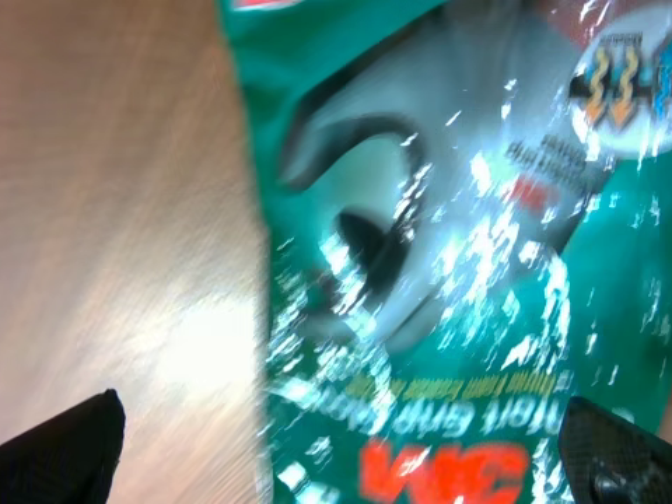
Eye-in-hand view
<question>How far left/right must the TCP travel to sit in line with the package located at x=486, y=238?</question>
<answer>Right 4.1 cm.</answer>
<question>how far ahead of the gripper tips is the package located at x=486, y=238 along its axis</question>
<answer>4.9 cm.</answer>
